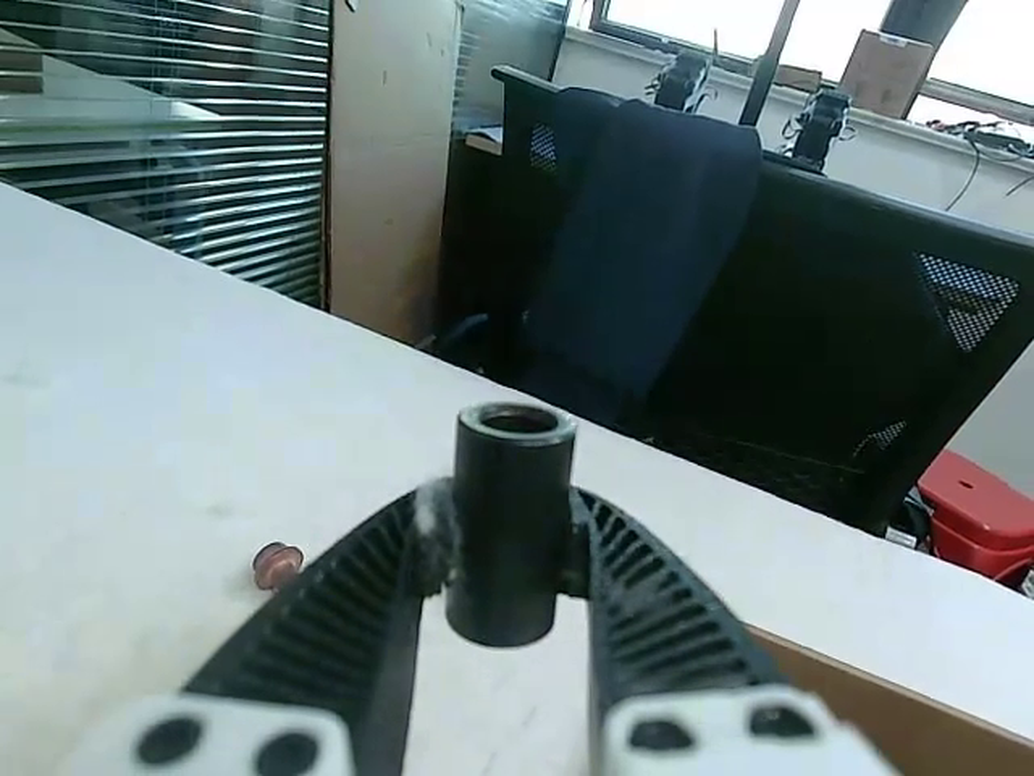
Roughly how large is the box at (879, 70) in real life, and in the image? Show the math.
Physical size ≈ 24.5 cm
Edge pixels: (850, 60), (920, 85)
Apparent size = √((920 - 850)² + (85 - 60)²) = 74 px
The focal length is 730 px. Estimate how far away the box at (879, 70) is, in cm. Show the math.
Depth = focal length × physical size / apparent size = 730 × 24.5 / 74 = 241.7 cm
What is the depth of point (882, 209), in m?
0.55
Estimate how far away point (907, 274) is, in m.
0.59
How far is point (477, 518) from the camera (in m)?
0.12
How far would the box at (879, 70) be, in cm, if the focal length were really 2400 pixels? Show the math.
Depth = focal length × physical size / apparent size = 2400 × 24.5 / 74 = 794.6 cm
